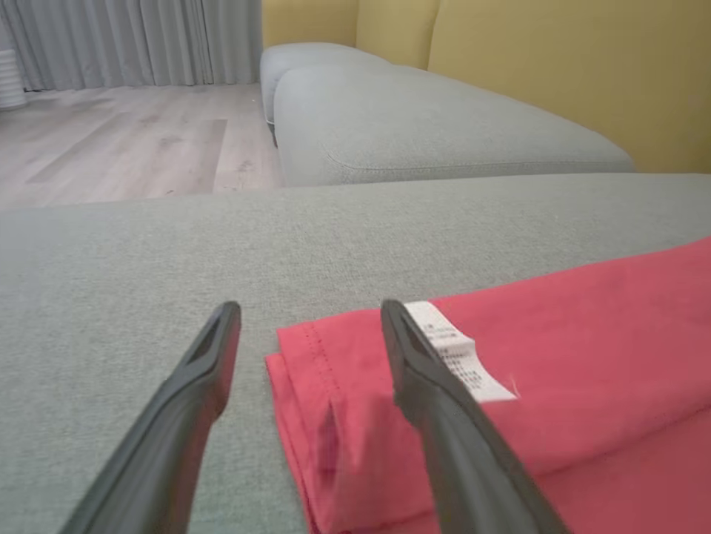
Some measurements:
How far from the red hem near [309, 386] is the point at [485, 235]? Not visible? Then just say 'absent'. About 18.7 cm, straight-line.
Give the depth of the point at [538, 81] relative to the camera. I'd estimate 95.1 cm.
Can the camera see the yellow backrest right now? yes
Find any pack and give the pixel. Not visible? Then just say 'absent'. absent
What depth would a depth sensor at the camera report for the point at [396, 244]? 25.8 cm from the camera.
